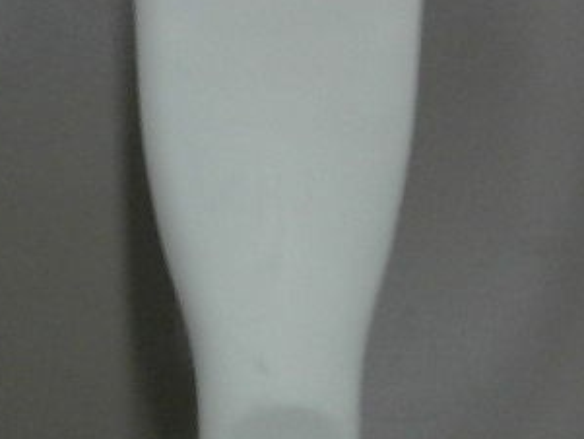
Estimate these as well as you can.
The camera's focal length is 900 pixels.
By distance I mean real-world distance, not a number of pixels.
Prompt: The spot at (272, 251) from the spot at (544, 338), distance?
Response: 17.0 cm.

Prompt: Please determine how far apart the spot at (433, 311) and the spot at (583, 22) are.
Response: 9.1 cm.

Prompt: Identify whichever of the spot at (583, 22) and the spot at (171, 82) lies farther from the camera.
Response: The spot at (583, 22).

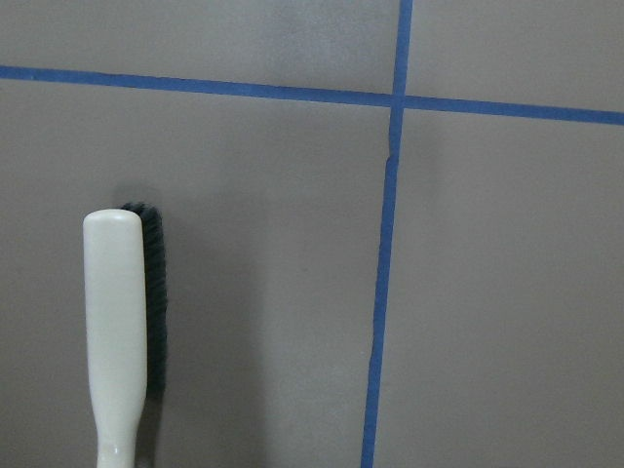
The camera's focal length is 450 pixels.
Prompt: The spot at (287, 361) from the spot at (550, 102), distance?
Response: 29.2 cm.

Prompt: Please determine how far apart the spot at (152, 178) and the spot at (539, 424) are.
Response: 36.7 cm.

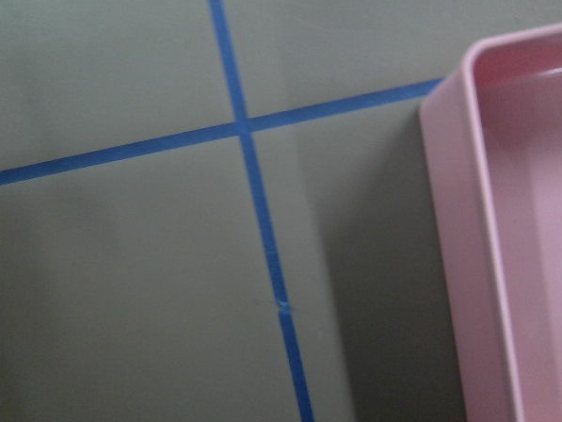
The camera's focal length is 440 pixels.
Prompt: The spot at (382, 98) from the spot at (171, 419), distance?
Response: 29.4 cm.

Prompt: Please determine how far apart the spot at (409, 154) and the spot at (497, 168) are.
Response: 6.5 cm.

